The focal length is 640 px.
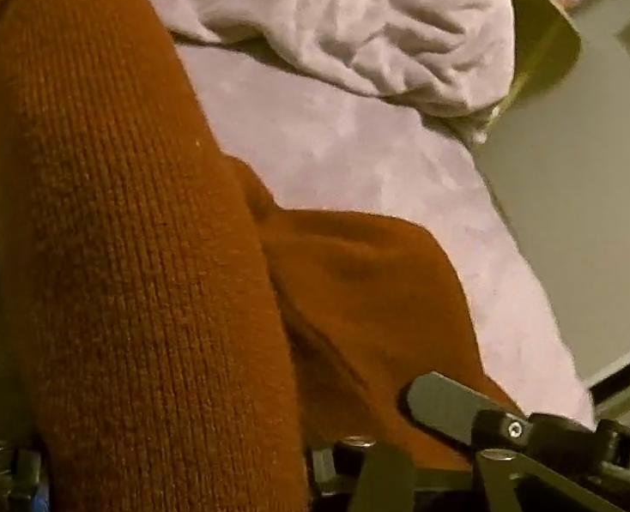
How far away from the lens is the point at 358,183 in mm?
500

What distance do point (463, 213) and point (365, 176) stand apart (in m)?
0.153

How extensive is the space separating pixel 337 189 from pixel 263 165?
6.8cm

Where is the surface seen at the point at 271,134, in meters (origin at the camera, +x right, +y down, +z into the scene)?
(-0.030, -0.088, 0.462)

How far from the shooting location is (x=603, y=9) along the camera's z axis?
200.8cm

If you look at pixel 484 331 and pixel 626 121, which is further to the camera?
pixel 626 121

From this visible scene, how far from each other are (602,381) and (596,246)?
1.553 ft

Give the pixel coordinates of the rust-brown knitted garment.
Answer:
(136, 242)

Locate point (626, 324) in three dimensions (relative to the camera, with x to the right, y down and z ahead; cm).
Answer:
(95.1, 19.7, 177.3)

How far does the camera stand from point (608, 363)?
1.775 metres

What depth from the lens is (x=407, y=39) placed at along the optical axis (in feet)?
2.127

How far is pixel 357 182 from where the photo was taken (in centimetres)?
50.0

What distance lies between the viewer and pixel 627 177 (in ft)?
6.143

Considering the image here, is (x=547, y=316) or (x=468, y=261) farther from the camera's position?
(x=547, y=316)

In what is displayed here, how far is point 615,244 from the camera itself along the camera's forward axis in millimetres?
1859

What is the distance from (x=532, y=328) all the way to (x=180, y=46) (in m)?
0.398

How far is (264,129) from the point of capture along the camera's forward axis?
1.509 ft

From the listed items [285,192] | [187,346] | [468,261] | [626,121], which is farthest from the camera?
[626,121]
